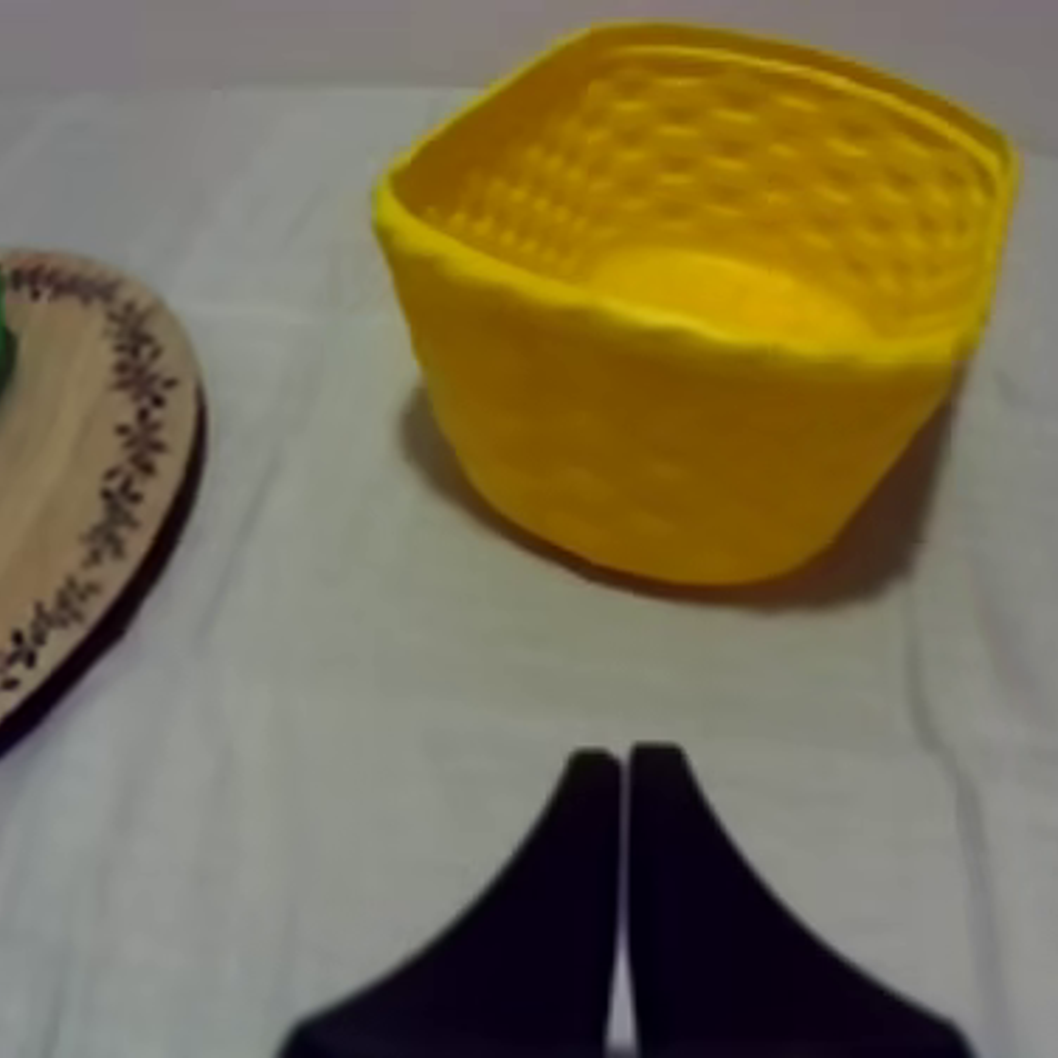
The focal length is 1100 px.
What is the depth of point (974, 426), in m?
0.419
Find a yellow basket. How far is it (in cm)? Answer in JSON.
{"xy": [690, 226], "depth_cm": 46.6}
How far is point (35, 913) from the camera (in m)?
0.241
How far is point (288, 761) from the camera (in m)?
0.286
